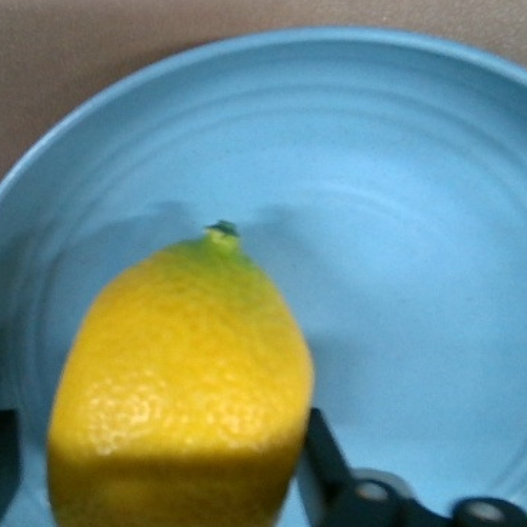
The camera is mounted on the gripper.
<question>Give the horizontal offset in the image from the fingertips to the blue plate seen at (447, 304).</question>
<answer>3.1in right, roughly.</answer>
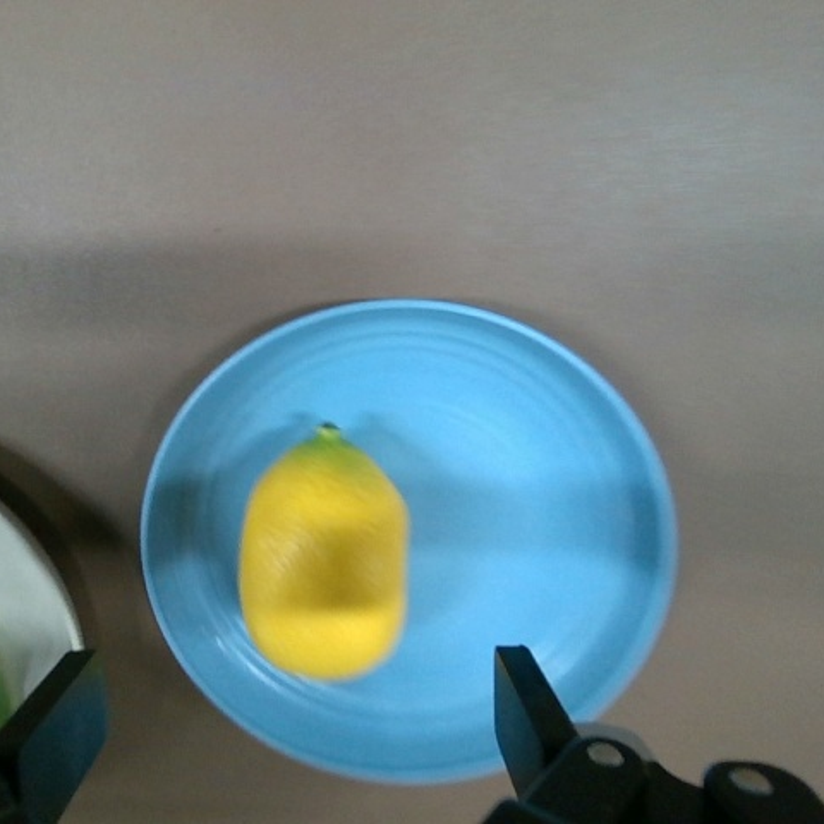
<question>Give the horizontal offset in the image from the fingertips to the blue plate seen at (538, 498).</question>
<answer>3.3in right, roughly.</answer>
